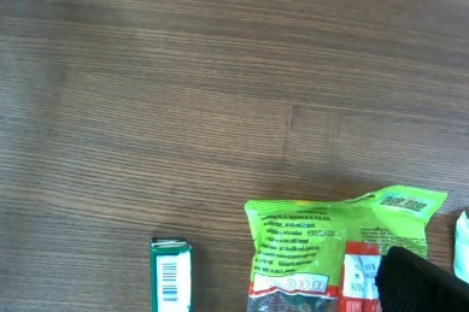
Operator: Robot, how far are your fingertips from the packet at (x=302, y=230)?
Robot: 163 millimetres
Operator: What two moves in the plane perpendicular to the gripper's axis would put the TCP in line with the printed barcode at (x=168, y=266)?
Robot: left: 10 millimetres, down: 101 millimetres
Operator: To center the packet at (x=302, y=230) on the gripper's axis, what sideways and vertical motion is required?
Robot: right: 71 millimetres, down: 88 millimetres
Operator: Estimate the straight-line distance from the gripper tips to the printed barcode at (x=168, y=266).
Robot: 144 millimetres
